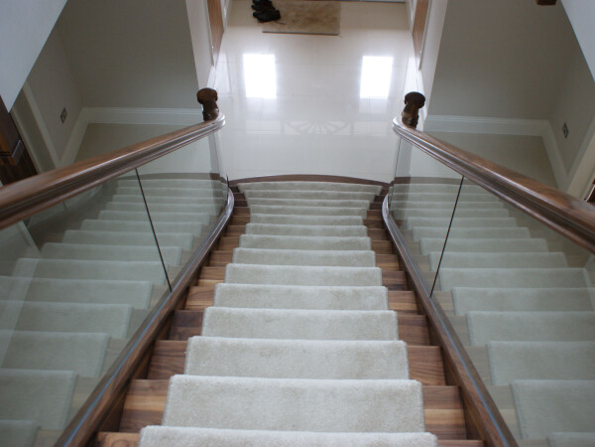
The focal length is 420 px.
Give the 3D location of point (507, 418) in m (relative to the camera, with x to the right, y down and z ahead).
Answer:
(0.61, 0.57, 1.22)

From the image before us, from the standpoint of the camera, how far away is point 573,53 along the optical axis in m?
4.59

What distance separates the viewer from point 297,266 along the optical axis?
2299 mm

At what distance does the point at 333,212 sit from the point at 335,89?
2.95 metres

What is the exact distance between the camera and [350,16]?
761 centimetres

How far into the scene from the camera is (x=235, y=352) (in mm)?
1602

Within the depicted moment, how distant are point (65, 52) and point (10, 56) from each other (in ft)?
9.04

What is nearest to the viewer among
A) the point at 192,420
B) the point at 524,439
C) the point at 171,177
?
the point at 524,439

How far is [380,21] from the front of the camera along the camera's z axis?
7438 millimetres

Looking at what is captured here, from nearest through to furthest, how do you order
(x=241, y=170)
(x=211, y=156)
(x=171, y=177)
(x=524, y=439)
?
(x=524, y=439)
(x=171, y=177)
(x=211, y=156)
(x=241, y=170)

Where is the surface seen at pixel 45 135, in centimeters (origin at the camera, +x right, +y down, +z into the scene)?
(-260, -90, 429)

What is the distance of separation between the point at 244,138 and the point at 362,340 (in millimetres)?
3670

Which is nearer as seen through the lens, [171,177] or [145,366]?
[145,366]

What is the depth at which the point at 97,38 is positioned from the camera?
4664 mm

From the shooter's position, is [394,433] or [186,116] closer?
[394,433]

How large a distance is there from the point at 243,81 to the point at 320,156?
6.57ft

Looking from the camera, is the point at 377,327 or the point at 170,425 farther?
the point at 377,327

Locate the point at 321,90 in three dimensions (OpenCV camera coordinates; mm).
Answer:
(337, -1835, 5781)

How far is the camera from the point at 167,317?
1.83 m

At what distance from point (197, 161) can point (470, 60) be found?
144 inches

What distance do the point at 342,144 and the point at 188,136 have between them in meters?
3.05

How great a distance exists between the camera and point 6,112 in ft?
7.68

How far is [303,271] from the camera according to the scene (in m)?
2.28
